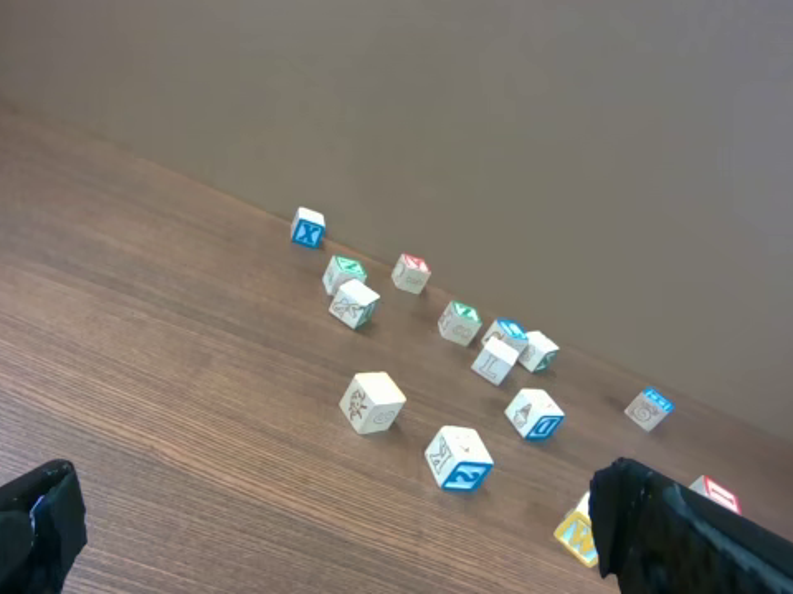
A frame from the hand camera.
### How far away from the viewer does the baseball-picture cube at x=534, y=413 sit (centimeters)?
44.0 cm

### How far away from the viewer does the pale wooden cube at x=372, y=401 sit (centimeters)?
36.1 cm

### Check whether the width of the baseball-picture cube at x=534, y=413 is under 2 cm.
No

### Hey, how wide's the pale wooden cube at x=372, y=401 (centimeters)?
3.9 cm

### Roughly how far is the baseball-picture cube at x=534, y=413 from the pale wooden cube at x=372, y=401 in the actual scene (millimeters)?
160 mm

